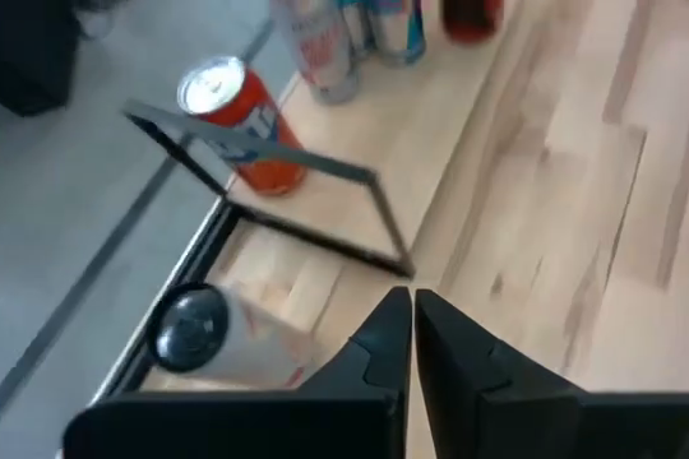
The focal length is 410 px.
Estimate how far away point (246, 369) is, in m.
0.26
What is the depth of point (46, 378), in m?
1.39
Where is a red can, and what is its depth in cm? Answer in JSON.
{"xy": [225, 97], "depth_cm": 29.0}
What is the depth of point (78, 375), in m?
1.37
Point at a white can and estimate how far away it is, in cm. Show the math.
Location: (220, 342)
Endpoints: (222, 381), (243, 298)
Size in the image = sqrt((243 - 222)**2 + (381 - 298)**2) = 86 px
True size ~ 5.0 cm
Distance from the camera = focal length * true size / size in the image = 410 * 5.0 / 86 = 23.8 cm
